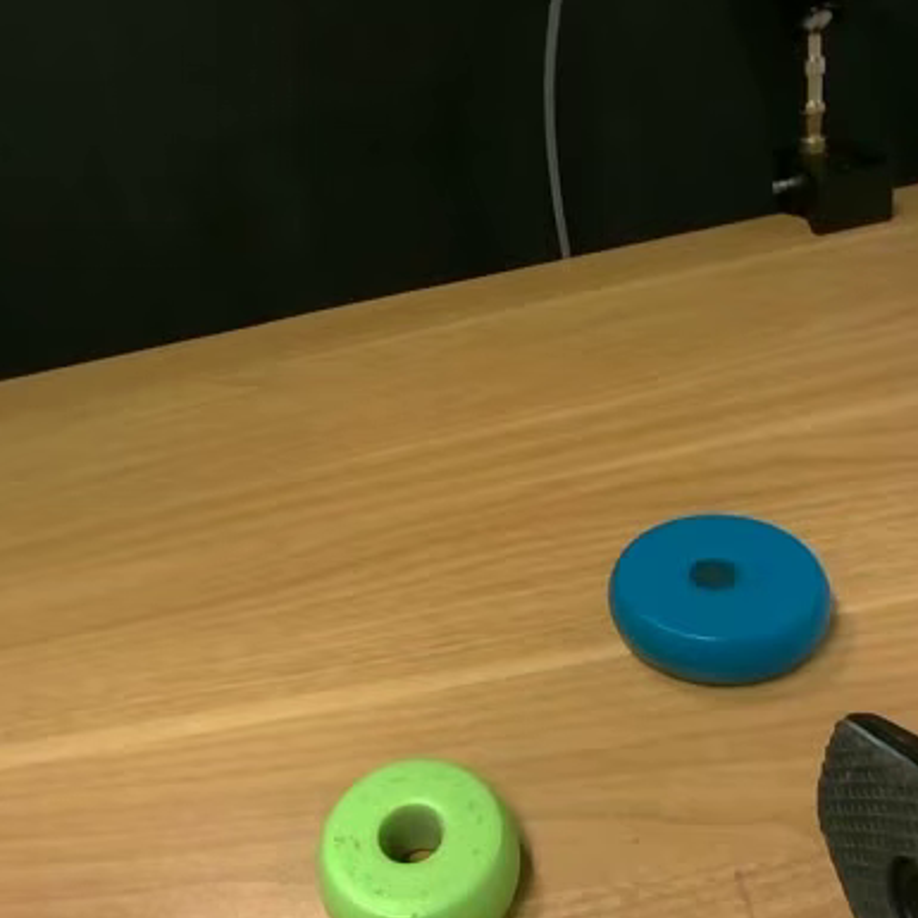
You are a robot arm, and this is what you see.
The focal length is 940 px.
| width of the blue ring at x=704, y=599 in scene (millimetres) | 65 |
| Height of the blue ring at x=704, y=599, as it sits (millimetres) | 20 |
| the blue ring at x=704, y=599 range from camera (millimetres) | 287 |
